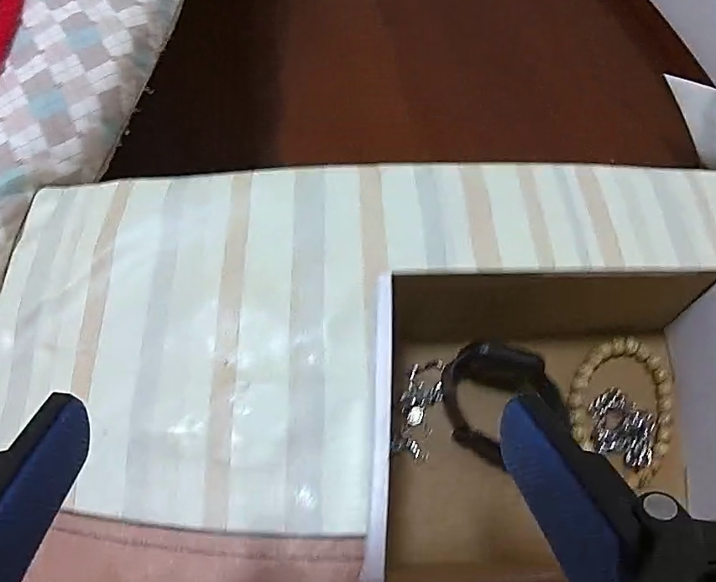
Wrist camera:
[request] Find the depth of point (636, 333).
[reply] It's about 267 mm away.
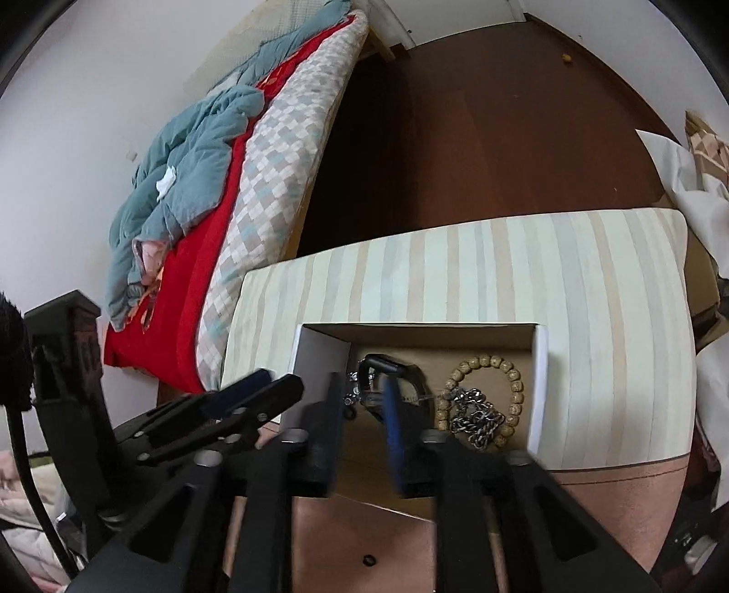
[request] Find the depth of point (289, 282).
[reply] It's about 367 mm away.
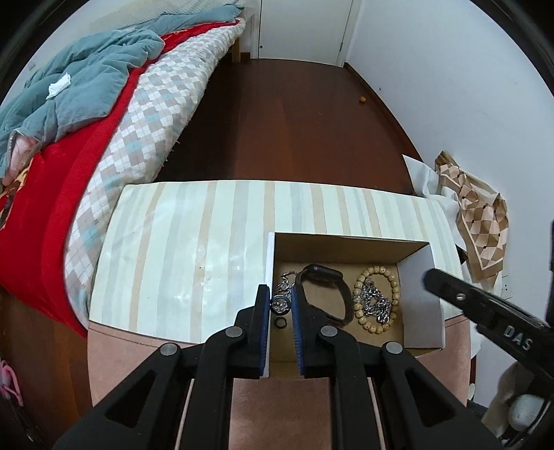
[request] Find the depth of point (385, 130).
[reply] It's about 1155 mm away.
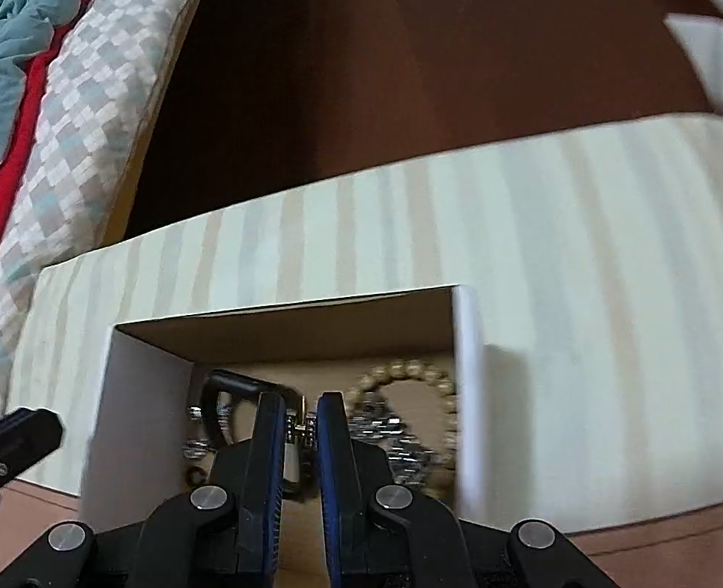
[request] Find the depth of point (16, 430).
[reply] It's about 139 mm away.
